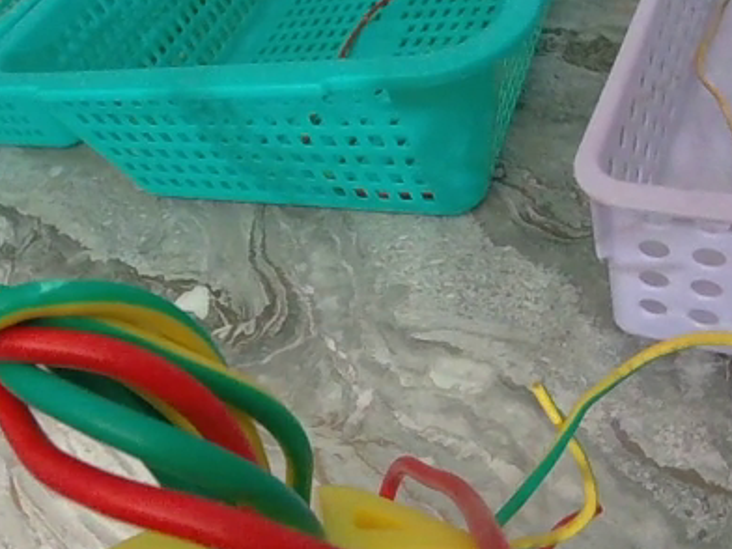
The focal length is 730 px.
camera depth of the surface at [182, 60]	434 millimeters
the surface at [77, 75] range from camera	294 millimeters
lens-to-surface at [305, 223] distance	357 millimeters
